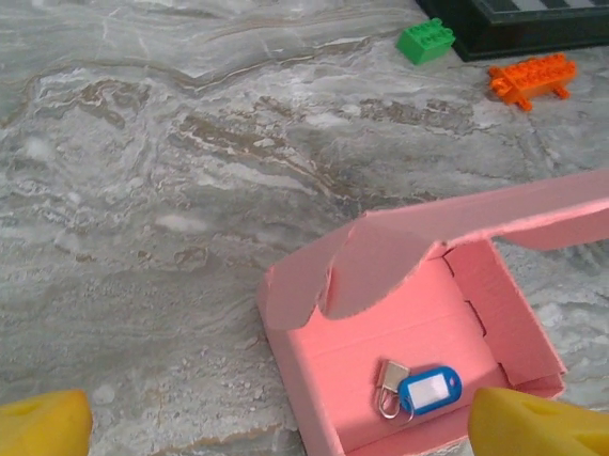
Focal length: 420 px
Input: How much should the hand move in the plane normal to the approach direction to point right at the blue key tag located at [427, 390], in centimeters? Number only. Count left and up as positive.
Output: (-9.1, -10.9)
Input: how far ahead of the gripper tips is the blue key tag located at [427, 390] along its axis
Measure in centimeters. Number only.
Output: 12.4
